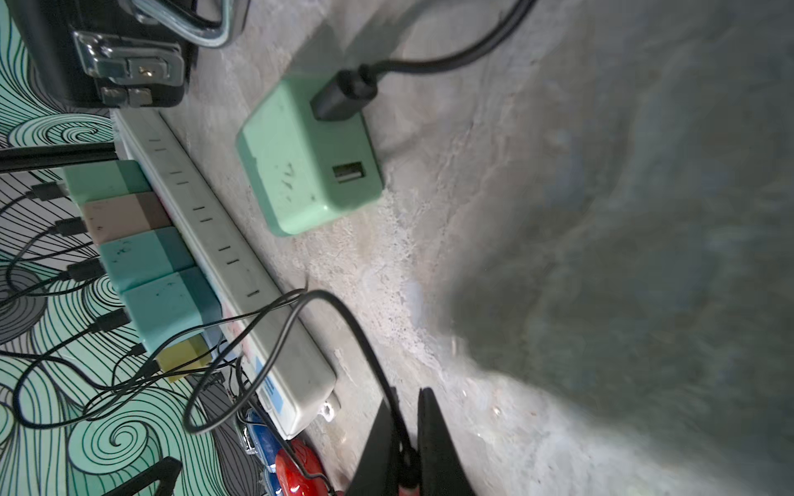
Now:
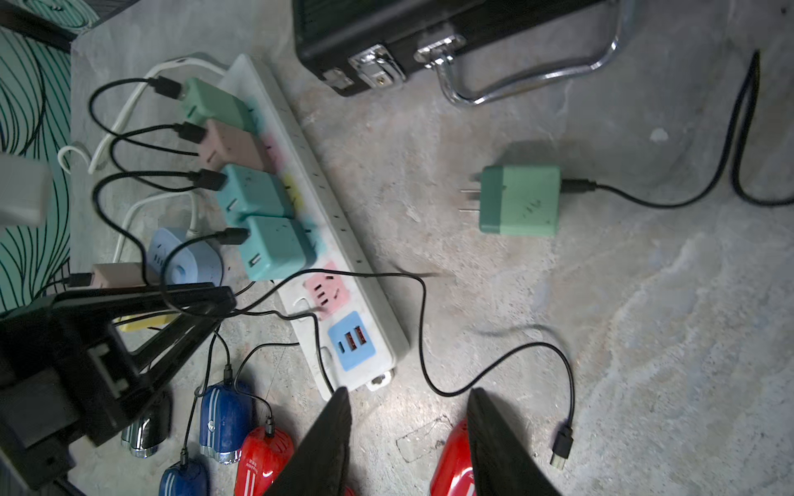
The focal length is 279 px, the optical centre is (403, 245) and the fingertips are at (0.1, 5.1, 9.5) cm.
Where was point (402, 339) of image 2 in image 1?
[318, 372]
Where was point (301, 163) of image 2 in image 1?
[176, 204]
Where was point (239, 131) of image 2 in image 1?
[122, 198]
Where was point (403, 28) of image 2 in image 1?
out of view
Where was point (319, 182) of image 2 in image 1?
[203, 215]
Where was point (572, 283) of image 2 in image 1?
[444, 273]
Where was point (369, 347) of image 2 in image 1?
[278, 393]
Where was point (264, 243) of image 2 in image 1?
[135, 318]
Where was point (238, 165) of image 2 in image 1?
[111, 241]
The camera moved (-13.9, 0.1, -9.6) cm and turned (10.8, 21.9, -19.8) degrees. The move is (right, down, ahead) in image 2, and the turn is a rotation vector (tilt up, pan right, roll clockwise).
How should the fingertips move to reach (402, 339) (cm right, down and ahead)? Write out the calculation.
Match in image 1: (318, 372)
Lens distortion: small
Corrected for the turn = (318, 372) rotated by (-10.8, -21.9, 19.8) degrees = (86, 414)
Parallax in x = 86 - 402 = -316 px
Pixels from centre = 86 - 403 = -317 px
Depth = (focal length * move right - pixels from centre * move ahead) / parallax = (279 * (-13.9) - (-317) * (-9.6)) / (-316) = (-3878.1 - 3043.2) / (-316) = -6921.3 / (-316) = 21.9 cm
Right of the camera ~ -0.1 cm
Down from the camera ~ 6.9 cm
From the fingertips = (right, down, depth) - fingertips = (-0.1, 6.9, 21.9) - (0.1, 5.1, 9.5) = (-0.2, 1.8, 12.4) cm
Between the fingers? no
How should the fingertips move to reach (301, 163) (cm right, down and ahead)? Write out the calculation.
Match in image 1: (176, 204)
Lens distortion: small
Corrected for the turn = (176, 204) rotated by (-10.8, -21.9, 19.8) degrees = (-34, 114)
Parallax in x = -34 - 301 = -335 px
Pixels from centre = -34 - 403 = -437 px
Depth = (focal length * move right - pixels from centre * move ahead) / parallax = (279 * (-13.9) - (-437) * (-9.6)) / (-335) = (-3878.1 - 4195.2) / (-335) = -8073.3 / (-335) = 24.1 cm
Right of the camera ~ -8.9 cm
Down from the camera ~ -6.6 cm
From the fingertips = (right, down, depth) - fingertips = (-8.9, -6.6, 24.1) - (0.1, 5.1, 9.5) = (-9.0, -11.7, 14.6) cm
Between the fingers? no
